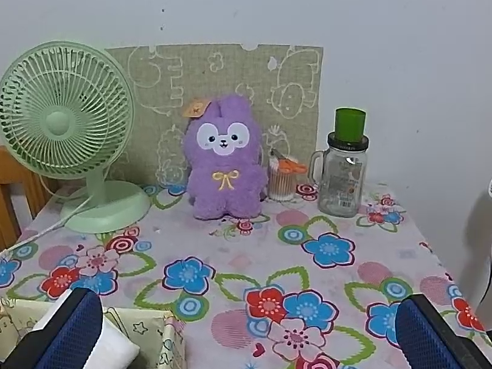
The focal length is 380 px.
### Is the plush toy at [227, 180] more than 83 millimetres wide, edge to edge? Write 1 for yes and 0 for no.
1

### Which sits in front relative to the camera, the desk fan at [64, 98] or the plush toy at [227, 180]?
The desk fan is in front.

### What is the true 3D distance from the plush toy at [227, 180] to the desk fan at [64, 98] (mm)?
297 millimetres

